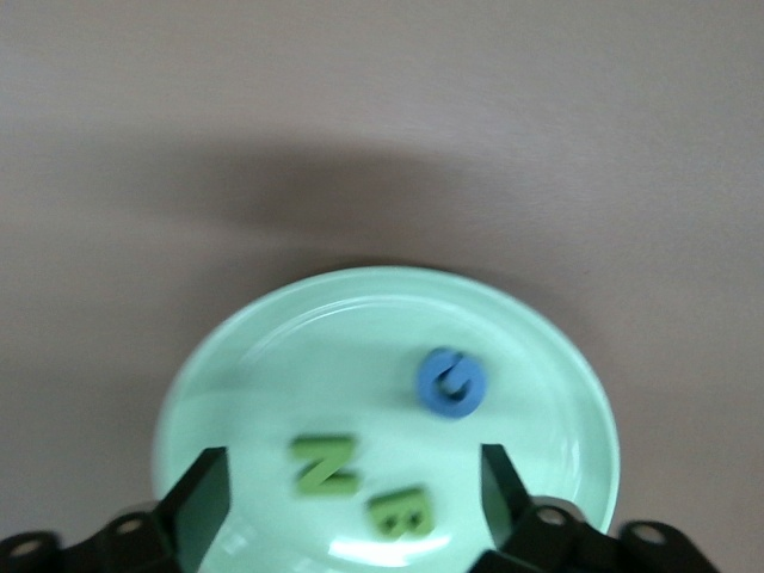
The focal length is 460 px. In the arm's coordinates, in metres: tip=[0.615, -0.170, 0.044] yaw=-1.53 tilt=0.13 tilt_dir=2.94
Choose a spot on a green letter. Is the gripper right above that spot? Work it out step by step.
Green letter: pixel (330, 453)
Spot straight below the gripper: (363, 393)
Offset right in the image ≈ -0.016 m
Offset up in the image ≈ -0.028 m
Image right, in the arm's axes = (cos(yaw), sin(yaw)) = (cos(-1.53), sin(-1.53)) = (0.041, -0.999)
Image up, in the arm's axes = (-sin(yaw), cos(yaw)) = (0.999, 0.041)
Move = offset right × image right + offset up × image up = -0.016 × (0.041, -0.999) + (-0.028) × (0.999, 0.041) = (-0.029, 0.015) m
Target = tip + move = (0.615, -0.170) + (-0.029, 0.015) = (0.586, -0.155) m
Distance to move = √((-0.029)² + 0.015²) = 0.033 m
Lined up (within 0.02 m)? 0.033 ≥ 0.02, so no
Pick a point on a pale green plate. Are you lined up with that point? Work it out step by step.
Pale green plate: pixel (319, 358)
Spot straight below the gripper: (363, 393)
Offset right in the image ≈ -0.019 m
Offset up in the image ≈ 0.017 m
Image right, in the arm's axes = (cos(yaw), sin(yaw)) = (cos(-1.53), sin(-1.53)) = (0.041, -0.999)
Image up, in the arm's axes = (-sin(yaw), cos(yaw)) = (0.999, 0.041)
Move = offset right × image right + offset up × image up = -0.019 × (0.041, -0.999) + 0.017 × (0.999, 0.041) = (0.016, 0.020) m
Target = tip + move = (0.615, -0.170) + (0.016, 0.020) = (0.631, -0.150) m
Distance to move = √(0.016² + 0.020²) = 0.026 m
Lined up (within 0.02 m)? 0.026 ≥ 0.02, so no
